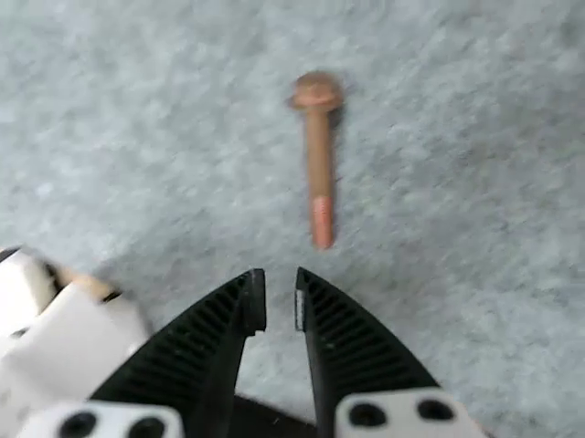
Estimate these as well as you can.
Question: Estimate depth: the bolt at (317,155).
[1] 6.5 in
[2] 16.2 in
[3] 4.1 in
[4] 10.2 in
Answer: [1]

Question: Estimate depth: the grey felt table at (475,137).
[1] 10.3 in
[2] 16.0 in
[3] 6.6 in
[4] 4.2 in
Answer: [3]

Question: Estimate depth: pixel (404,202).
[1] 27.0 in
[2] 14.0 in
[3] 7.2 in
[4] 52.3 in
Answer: [3]

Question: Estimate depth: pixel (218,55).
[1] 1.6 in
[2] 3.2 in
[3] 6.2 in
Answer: [3]

